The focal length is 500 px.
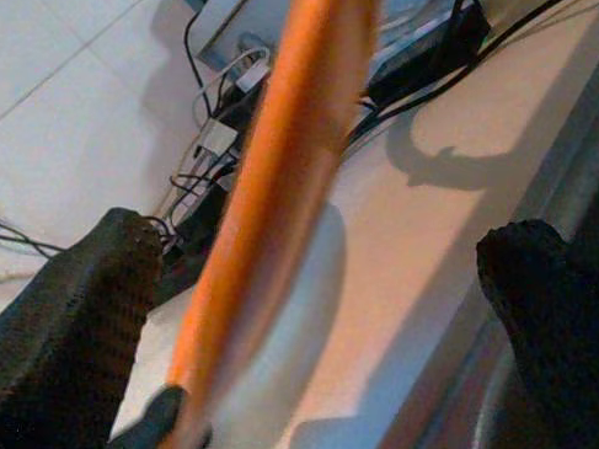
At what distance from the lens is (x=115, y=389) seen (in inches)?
3.01

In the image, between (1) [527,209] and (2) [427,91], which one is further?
(2) [427,91]

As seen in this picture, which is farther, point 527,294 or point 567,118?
point 567,118

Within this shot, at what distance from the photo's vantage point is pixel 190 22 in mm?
795

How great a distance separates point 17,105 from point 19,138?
5.1 cm

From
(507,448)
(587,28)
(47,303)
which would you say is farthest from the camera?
(587,28)

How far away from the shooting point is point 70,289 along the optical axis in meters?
0.070

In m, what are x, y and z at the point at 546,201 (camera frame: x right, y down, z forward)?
(0.127, -0.012, 0.254)

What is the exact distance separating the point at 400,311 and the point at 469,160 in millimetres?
127

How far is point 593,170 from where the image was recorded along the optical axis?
0.815 ft

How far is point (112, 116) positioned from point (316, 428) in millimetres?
672

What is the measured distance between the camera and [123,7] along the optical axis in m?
0.791

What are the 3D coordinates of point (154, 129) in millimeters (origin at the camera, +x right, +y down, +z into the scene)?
(-243, -159, 809)

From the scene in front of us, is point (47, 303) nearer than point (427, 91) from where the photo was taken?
Yes

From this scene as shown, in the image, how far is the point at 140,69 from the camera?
802 millimetres

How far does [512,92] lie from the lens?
358 mm

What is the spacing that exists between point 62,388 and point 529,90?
357 mm

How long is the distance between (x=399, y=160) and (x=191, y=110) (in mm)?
513

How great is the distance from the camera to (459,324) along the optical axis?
23.4cm

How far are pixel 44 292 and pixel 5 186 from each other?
75.4 centimetres

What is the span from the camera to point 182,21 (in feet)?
2.726

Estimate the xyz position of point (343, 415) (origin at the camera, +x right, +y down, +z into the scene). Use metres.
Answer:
(0.022, 0.094, 0.249)

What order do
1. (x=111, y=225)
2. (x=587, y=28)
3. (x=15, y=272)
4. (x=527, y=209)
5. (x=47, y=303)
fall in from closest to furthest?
1. (x=47, y=303)
2. (x=111, y=225)
3. (x=527, y=209)
4. (x=587, y=28)
5. (x=15, y=272)
